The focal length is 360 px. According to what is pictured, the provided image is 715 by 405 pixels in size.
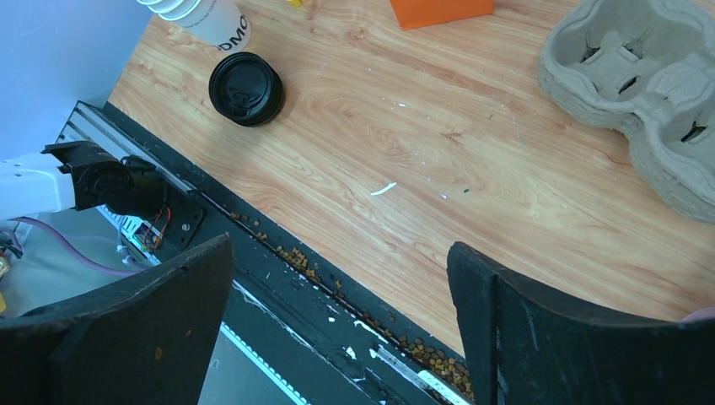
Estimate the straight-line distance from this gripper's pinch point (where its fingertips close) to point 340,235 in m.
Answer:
0.30

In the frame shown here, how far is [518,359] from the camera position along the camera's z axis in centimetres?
8.3

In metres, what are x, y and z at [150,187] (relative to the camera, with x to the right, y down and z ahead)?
(-0.293, -0.018, 0.519)

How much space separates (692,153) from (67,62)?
2.929 ft

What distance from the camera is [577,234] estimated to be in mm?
356

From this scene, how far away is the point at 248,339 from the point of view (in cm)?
46.8

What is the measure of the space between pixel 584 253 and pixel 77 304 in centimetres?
39.6

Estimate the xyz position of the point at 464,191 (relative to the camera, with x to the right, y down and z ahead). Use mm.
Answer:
(122, -9, 402)

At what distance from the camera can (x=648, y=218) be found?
33.6 cm

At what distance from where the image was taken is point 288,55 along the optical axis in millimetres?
522

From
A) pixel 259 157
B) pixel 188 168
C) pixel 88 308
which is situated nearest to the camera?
pixel 88 308

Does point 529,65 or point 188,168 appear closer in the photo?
point 529,65

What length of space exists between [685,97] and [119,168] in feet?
1.91

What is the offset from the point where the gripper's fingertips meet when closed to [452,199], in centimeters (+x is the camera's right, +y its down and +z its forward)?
(11.6, -1.9, 25.6)

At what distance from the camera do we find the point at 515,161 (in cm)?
38.7

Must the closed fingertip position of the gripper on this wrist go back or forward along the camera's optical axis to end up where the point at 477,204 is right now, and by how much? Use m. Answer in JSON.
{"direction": "forward", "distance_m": 0.245}

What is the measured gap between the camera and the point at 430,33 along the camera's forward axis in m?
0.45

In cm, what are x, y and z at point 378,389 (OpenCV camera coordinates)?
(2.7, 21.0, 40.1)

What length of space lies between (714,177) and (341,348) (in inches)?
14.68

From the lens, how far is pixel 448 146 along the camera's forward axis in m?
0.42

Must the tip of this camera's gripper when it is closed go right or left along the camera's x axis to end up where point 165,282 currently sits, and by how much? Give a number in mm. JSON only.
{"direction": "left", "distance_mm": 44}

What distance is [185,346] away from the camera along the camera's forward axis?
0.349ft

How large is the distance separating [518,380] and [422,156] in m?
0.36

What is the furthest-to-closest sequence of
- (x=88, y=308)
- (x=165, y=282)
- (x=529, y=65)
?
(x=529, y=65) > (x=165, y=282) > (x=88, y=308)

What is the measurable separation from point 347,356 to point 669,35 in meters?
0.43

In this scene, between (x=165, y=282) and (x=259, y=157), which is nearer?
(x=165, y=282)

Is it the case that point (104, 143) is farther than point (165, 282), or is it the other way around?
point (104, 143)
